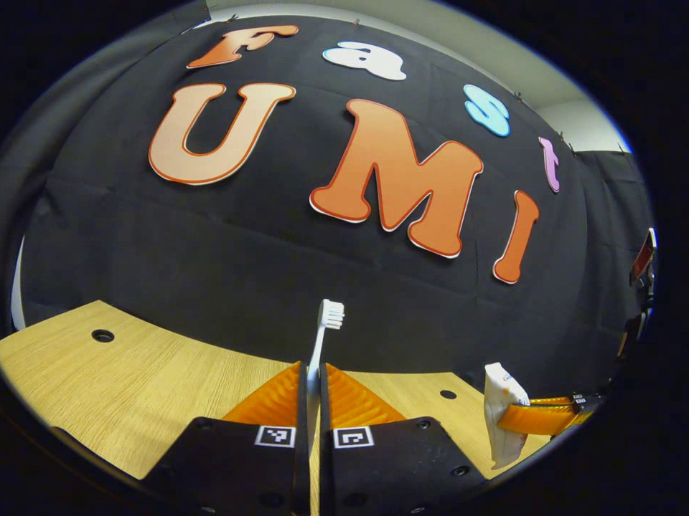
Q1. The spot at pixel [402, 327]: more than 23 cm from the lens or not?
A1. Yes

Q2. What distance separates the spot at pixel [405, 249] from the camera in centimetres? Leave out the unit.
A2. 50.1

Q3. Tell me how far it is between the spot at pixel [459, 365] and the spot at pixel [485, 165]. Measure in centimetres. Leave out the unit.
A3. 72.8

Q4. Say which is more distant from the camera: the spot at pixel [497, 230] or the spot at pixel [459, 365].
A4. spot at pixel [459, 365]

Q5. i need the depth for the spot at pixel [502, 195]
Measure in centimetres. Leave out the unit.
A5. 55.0

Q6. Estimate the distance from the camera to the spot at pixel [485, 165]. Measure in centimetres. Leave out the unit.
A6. 52.8

